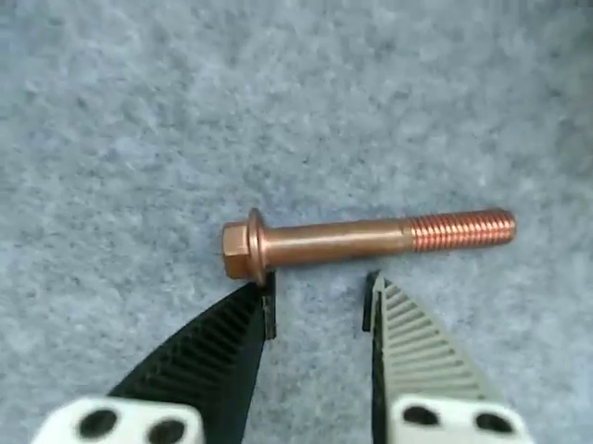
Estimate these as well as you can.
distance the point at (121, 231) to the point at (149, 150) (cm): 3
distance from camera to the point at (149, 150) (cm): 12
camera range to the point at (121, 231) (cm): 13
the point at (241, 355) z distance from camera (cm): 10
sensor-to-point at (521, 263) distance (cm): 13
